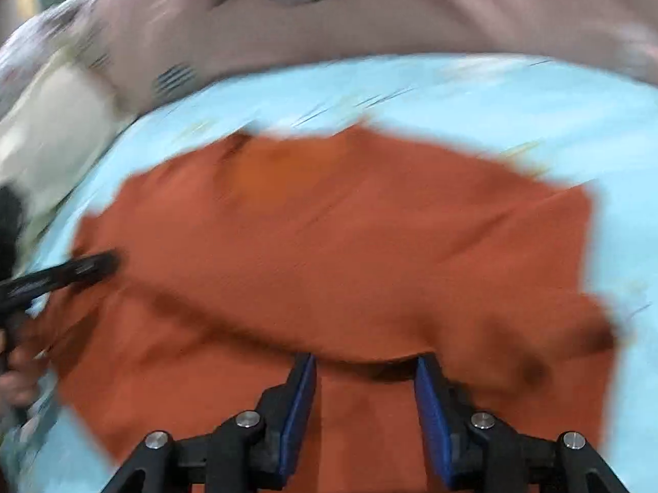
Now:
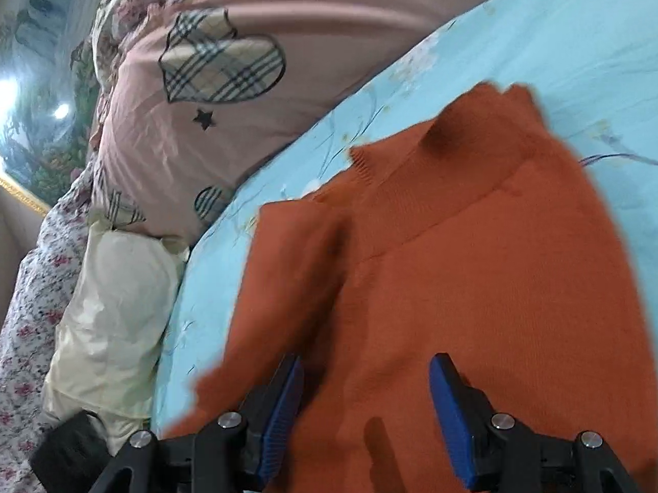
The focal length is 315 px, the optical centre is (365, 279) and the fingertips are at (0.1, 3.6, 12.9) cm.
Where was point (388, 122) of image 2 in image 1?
[407, 111]
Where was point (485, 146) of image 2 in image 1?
[520, 231]
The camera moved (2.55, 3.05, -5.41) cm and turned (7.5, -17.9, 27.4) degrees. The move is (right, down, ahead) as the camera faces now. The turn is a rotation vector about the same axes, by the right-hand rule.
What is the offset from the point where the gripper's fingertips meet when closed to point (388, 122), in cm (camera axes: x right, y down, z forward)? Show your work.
Match in image 1: (407, 111)
Lens distortion: too large to triangulate
Depth ≈ 30.2 cm
Right of the camera ≈ 2.4 cm
Down from the camera ≈ -16.7 cm
From the fingertips = (right, down, depth) - fingertips = (2.4, -16.7, 30.2) - (0.1, 3.6, 12.9) = (2.3, -20.3, 17.3) cm
Would the fingertips close on that exact spot? no
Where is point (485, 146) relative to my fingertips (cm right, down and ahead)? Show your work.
Match in image 1: (520, 231)
Lens distortion: large, but it mostly cancels out here
Without the rotation = (520, 231) rotated by (-7.5, 17.9, -27.4) degrees = (616, 161)
Parallax in x = 616 - 485 = 131 px
Pixels from centre = 616 - 365 = 251 px
Depth = (focal length * move right - pixels from centre * move ahead) / parallax = (315 * 2.55 - 251 * (-5.41)) / 131 = (803.25 - (-1357.91)) / 131 = 2161.16 / 131 = 16.5 cm
Right of the camera ≈ 7.1 cm
Down from the camera ≈ -7.9 cm
From the fingertips = (right, down, depth) - fingertips = (7.1, -7.9, 16.5) - (0.1, 3.6, 12.9) = (7.0, -11.5, 3.6) cm
Would the fingertips close on that exact spot? no
